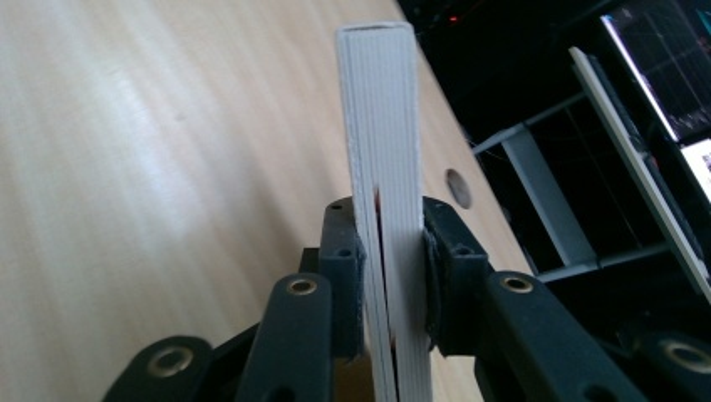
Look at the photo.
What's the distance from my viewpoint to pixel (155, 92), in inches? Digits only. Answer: 7.6
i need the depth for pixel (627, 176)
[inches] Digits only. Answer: 60.7
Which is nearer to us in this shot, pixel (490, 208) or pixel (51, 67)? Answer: pixel (51, 67)
